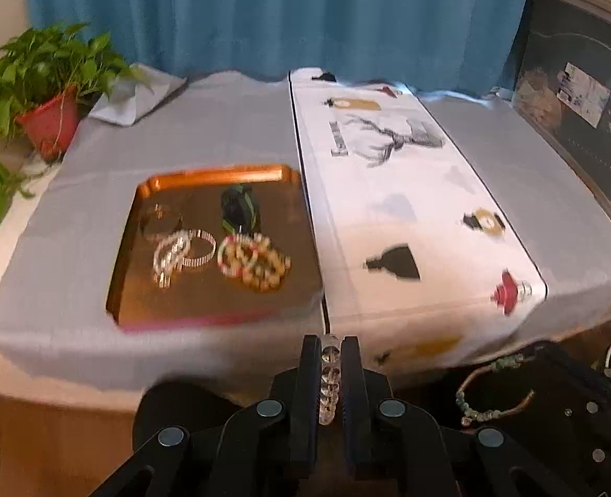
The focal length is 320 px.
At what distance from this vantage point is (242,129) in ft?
1.89

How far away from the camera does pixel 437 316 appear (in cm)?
34.2

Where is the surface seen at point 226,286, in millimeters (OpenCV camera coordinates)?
(-89, 42, 355)

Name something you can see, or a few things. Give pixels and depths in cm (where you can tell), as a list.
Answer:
- desk (230, 126): 58.3 cm
- clear bead bracelet (329, 378)

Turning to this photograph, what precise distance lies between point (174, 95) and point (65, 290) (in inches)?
22.08

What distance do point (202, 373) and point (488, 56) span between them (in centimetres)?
96.3

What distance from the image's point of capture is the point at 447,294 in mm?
354

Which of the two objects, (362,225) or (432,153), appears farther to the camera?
(432,153)

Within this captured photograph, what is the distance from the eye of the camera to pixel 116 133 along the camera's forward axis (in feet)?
1.91

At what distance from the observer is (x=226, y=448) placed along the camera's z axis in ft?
0.20

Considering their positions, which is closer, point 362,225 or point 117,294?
point 117,294

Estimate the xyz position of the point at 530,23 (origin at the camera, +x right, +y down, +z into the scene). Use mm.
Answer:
(626, -668, 585)

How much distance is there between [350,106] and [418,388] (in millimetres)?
684

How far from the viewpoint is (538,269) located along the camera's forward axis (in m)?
0.38

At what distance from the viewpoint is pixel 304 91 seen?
2.321ft

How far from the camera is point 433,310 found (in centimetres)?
34.1

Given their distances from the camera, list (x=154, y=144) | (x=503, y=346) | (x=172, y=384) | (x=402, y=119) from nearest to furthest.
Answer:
(x=172, y=384)
(x=503, y=346)
(x=154, y=144)
(x=402, y=119)

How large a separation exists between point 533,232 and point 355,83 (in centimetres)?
57.4
